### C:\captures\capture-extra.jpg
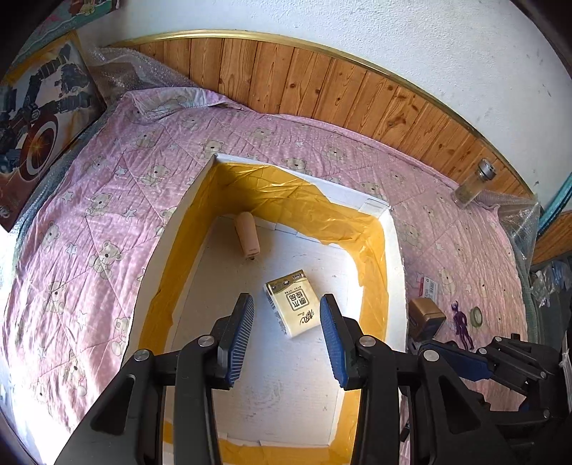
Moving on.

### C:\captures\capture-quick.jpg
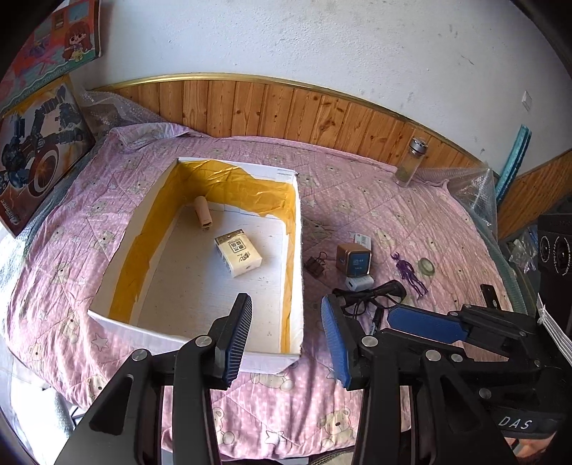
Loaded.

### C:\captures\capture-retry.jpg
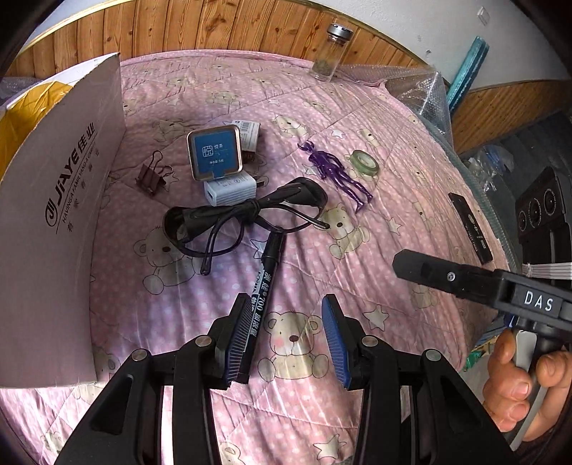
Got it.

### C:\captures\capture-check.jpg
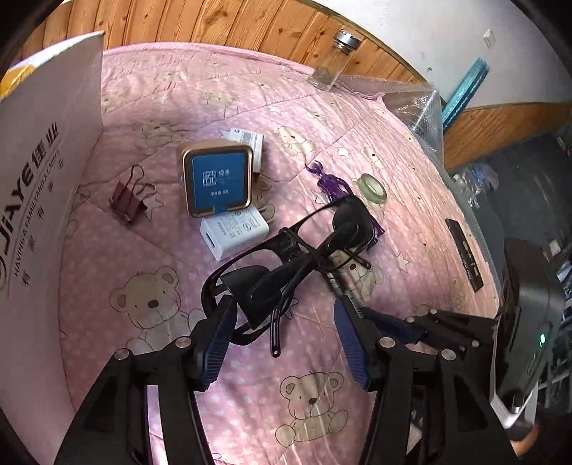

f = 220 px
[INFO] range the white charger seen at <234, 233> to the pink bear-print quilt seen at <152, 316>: 8.1 cm
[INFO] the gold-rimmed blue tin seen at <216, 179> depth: 13.4 cm
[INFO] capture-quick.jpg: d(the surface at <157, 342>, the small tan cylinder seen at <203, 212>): 27.0 cm
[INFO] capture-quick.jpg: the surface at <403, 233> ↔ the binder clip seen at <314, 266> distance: 29.6 cm
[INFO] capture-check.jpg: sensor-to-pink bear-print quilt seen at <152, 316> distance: 11.7 cm
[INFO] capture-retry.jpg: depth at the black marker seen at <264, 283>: 16.9 cm
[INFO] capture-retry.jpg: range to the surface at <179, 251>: 17.0 cm
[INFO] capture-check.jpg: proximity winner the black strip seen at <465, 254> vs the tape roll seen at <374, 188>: the tape roll
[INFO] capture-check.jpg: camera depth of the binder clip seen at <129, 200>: 13.4 cm
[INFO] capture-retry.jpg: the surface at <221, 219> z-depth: 16.8 cm
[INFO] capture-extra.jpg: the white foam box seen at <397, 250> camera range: 21.5 cm
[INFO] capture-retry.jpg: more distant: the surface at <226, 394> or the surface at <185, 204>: the surface at <185, 204>
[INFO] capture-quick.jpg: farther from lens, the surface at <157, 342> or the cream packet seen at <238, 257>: the cream packet seen at <238, 257>
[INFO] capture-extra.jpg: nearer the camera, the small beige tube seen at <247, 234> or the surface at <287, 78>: the small beige tube seen at <247, 234>
